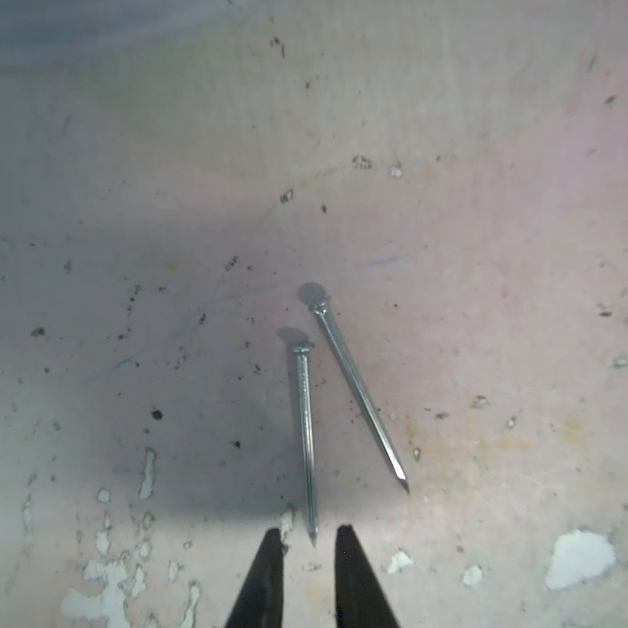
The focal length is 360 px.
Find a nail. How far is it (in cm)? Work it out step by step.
Position in the image: (321, 306)
Edges: (318, 299), (392, 471)
Apparent size = √((392 - 318)² + (471 - 299)²) = 187 px
True size ≈ 5.2 cm
Distance = focal length · true size / apparent size = 360 · 5.2 / 187 = 10.0 cm
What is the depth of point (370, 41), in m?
0.09
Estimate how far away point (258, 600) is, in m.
0.07
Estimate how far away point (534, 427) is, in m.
0.10
